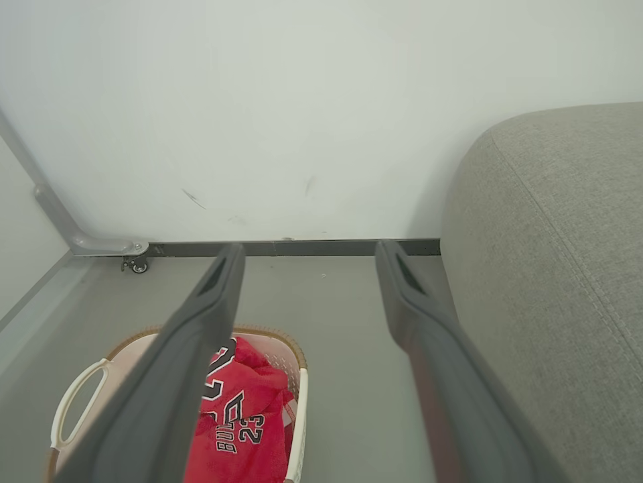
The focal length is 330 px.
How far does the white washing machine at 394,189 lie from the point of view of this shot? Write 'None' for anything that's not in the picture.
None
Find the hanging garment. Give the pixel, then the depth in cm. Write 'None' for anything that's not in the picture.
None
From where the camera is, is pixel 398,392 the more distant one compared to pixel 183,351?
yes
